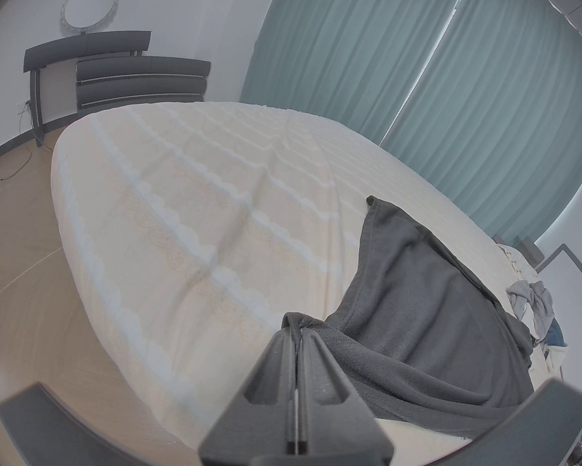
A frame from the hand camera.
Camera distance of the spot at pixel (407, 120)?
1174 mm

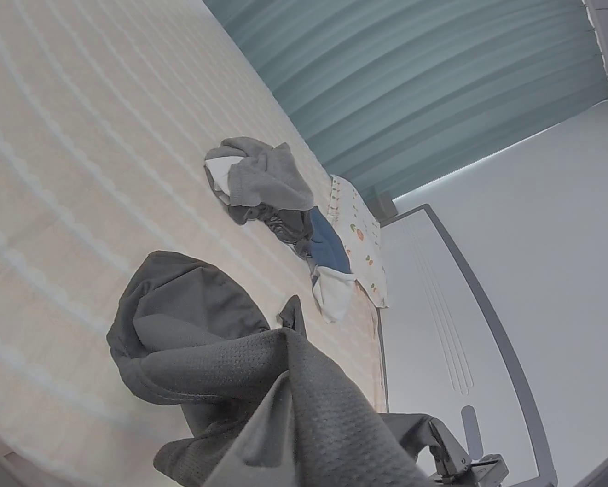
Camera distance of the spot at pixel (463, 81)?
1191 mm

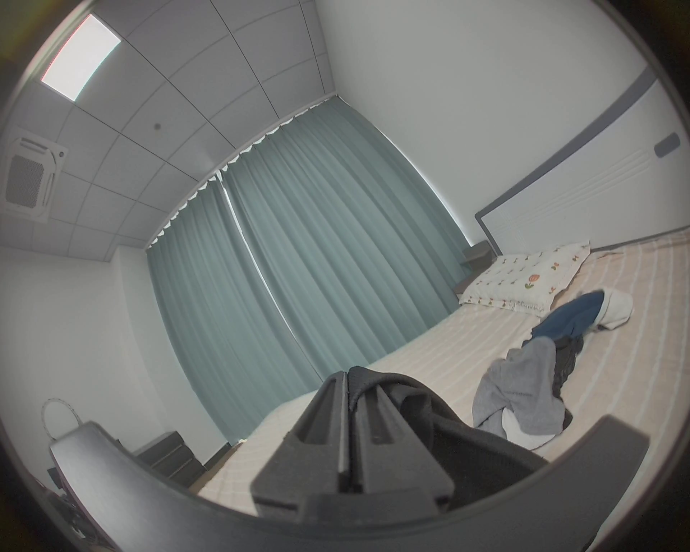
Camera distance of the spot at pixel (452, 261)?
1491 mm

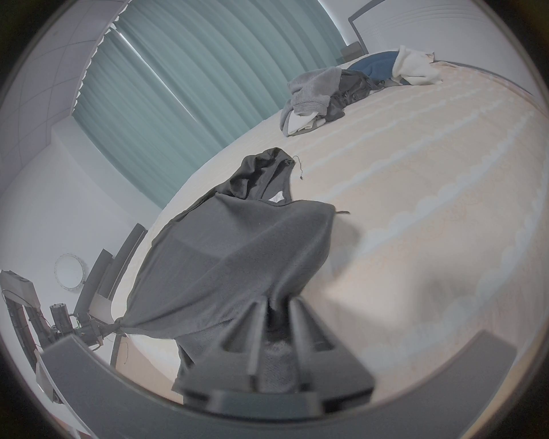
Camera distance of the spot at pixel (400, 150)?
137 mm

